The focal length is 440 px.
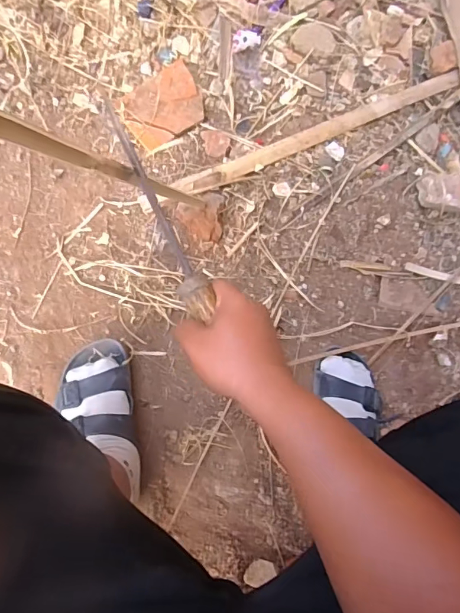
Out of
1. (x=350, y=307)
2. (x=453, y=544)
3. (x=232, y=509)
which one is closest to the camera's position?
(x=453, y=544)

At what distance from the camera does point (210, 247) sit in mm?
771

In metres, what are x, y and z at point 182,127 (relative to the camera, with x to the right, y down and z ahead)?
(-0.086, -0.325, 0.808)

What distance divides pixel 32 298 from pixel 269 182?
0.45 m

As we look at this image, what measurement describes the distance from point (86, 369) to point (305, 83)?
64.0cm

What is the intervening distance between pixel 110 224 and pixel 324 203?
37.8cm

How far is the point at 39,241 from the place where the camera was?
2.494ft

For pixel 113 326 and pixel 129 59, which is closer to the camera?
pixel 113 326

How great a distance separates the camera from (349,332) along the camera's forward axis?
29.83 inches

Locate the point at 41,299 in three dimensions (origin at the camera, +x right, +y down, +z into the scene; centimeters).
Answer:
(-31.1, -1.1, 73.8)

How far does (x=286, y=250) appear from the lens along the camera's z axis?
2.561 feet

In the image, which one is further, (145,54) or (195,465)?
(145,54)

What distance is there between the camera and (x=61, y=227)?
76.5 cm

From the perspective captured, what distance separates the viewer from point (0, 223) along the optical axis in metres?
0.76

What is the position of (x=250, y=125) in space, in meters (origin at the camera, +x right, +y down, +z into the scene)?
(0.039, -0.335, 0.819)

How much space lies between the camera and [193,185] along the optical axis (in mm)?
776

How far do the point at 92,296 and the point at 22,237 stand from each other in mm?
160

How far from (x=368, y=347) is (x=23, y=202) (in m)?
0.64

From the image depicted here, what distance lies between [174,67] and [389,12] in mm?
432

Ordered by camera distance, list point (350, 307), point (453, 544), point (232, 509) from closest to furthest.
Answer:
point (453, 544), point (232, 509), point (350, 307)

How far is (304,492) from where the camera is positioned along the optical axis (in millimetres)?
313

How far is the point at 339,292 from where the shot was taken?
77.9 centimetres
